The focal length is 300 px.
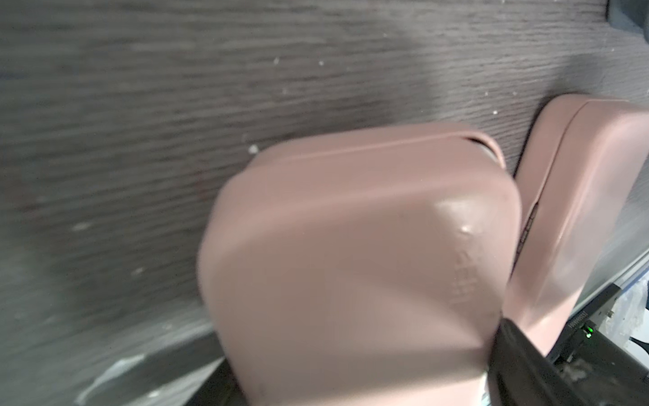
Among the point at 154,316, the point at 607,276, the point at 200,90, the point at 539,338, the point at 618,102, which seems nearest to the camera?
the point at 200,90

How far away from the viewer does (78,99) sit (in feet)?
0.191

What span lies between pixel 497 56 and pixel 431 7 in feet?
0.116

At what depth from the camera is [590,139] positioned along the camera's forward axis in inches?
4.06

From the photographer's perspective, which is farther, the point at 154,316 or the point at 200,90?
the point at 154,316

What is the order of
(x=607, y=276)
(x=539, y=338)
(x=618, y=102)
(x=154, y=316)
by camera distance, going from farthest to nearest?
(x=607, y=276)
(x=539, y=338)
(x=618, y=102)
(x=154, y=316)

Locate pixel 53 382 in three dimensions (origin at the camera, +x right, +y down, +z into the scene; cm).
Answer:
(-5.9, 3.7, 8.3)

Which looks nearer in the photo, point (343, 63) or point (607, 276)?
point (343, 63)

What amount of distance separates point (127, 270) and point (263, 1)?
0.204 feet

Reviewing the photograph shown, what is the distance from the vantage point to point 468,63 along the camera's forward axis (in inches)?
3.47

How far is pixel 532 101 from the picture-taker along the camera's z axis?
0.113 m

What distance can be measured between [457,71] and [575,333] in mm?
343

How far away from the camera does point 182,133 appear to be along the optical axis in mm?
67

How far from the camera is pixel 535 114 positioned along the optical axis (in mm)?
118

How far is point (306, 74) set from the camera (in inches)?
2.78

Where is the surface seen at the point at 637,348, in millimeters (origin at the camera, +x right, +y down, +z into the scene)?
(587, 259, 509)

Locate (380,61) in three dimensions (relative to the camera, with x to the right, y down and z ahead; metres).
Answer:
(0.015, -0.036, 0.076)

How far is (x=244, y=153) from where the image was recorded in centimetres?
7.5

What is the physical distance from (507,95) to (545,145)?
3.4cm

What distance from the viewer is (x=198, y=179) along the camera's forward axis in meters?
0.073

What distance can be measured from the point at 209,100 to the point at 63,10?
0.077 feet

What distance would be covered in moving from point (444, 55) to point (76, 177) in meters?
0.092

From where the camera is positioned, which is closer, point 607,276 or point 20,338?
point 20,338
